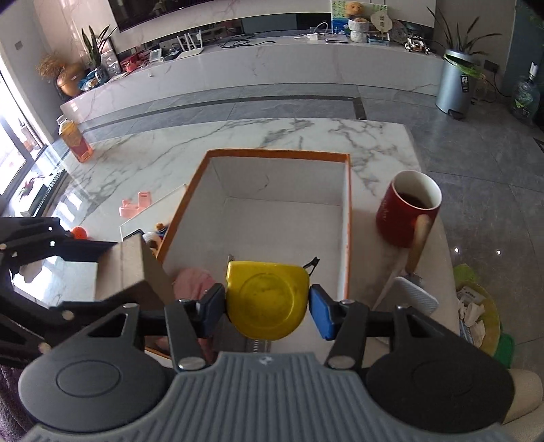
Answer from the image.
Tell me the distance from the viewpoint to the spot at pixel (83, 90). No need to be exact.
~74 in.

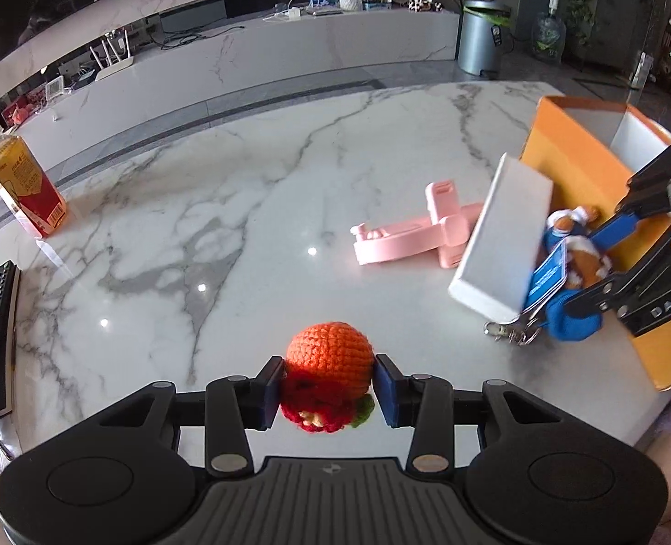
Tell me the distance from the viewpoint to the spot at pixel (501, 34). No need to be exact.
~51 in.

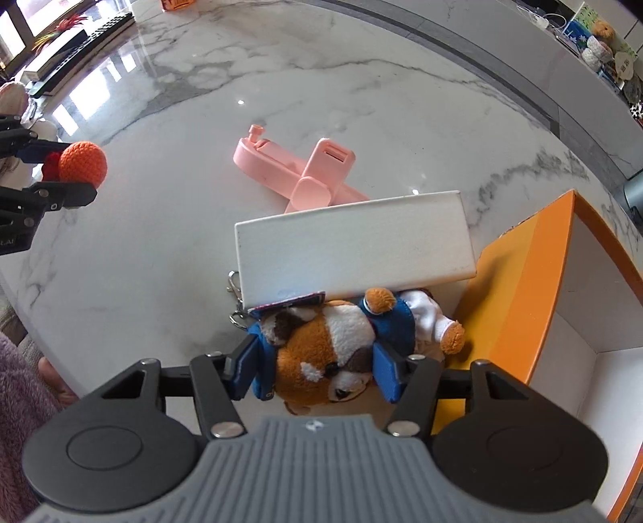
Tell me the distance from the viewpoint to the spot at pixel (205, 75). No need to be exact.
~11 in.

